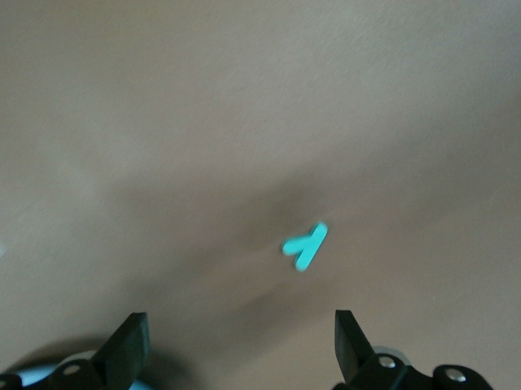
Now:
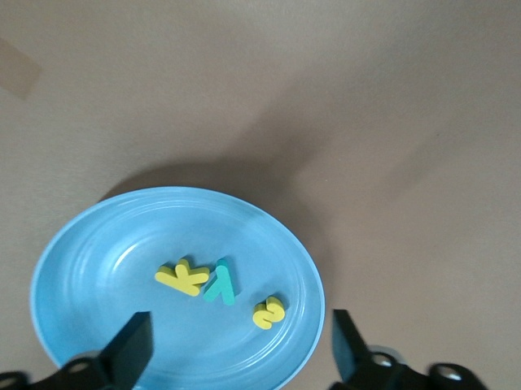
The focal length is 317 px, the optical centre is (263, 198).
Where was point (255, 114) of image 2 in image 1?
[175, 315]
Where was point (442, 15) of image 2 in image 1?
[336, 272]
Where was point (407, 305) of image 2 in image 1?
out of view
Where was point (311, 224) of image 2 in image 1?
out of view
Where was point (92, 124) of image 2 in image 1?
[37, 298]
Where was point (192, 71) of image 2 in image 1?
[130, 276]
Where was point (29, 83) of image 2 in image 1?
out of view
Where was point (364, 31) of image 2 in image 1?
[273, 273]
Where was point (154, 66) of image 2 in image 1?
[100, 267]
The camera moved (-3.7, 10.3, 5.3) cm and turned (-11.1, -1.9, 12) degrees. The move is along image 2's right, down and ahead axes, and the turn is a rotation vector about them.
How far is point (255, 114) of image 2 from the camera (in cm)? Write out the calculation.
In image 1: (175, 315)
Lens distortion: small
With the camera's turn undone = (175, 315) rotated by (11.1, 1.9, -12) degrees = (209, 262)
Disparity in y = 262 - 114 = 148 px
Pixels from centre = 262 - 198 = 64 px
Depth = (focal length × move down - pixels from centre × move ahead) / disparity = (317 × 10.3 - 64 × 5.3) / 148 = (3265.1 - 339.2) / 148 = 2925.9 / 148 = 19.8 cm
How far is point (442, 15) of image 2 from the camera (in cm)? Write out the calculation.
In image 1: (336, 272)
Lens distortion: small
With the camera's turn undone = (336, 272) rotated by (11.1, 1.9, -12) degrees = (353, 193)
Disparity in y = 193 - 15 = 178 px
Pixels from centre = 193 - 198 = -5 px
Depth = (focal length × move down - pixels from centre × move ahead) / disparity = (317 × 10.3 - (-5) × 5.3) / 178 = (3265.1 - (-26.5)) / 178 = 3291.6 / 178 = 18.5 cm
